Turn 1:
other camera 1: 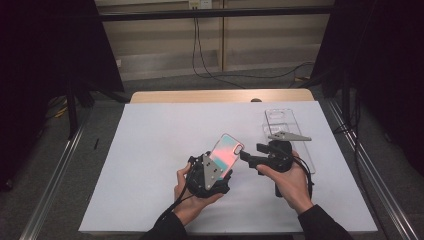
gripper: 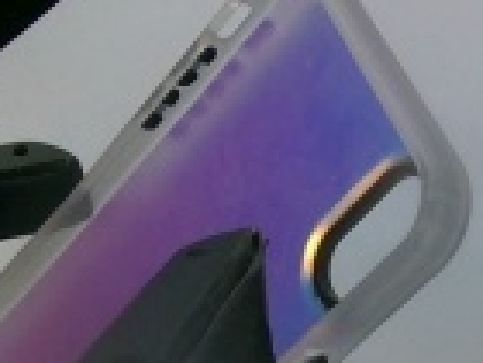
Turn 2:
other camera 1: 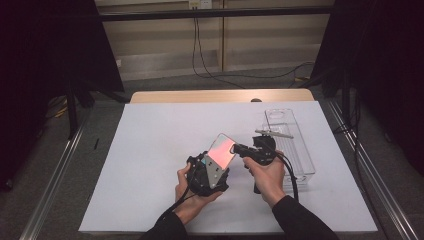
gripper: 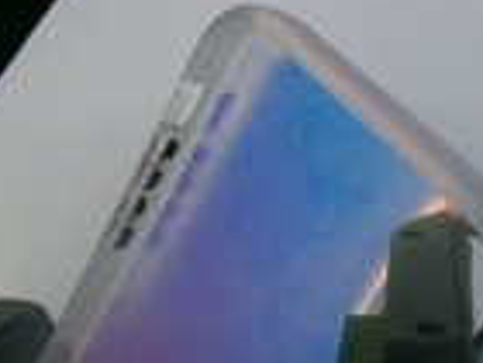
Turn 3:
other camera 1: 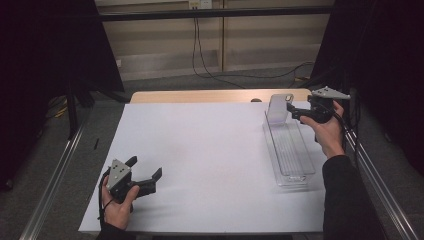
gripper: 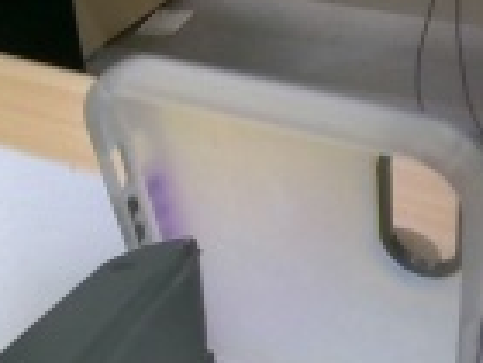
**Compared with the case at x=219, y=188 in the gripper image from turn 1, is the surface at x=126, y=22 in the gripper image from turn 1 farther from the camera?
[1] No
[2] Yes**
[2] Yes

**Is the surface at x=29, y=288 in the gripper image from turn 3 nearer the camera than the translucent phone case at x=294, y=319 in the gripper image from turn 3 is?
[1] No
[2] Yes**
[1] No

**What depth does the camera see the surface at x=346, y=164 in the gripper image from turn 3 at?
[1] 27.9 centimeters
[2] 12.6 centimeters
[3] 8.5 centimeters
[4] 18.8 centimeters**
[2] 12.6 centimeters

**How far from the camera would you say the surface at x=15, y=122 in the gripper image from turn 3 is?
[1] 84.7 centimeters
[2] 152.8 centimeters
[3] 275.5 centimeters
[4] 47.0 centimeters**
[4] 47.0 centimeters

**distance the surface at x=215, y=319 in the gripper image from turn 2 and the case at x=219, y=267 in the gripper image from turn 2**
1.0 centimeters

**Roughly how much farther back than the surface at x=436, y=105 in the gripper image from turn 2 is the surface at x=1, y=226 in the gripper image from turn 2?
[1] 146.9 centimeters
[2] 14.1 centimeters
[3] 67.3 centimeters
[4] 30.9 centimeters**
[2] 14.1 centimeters

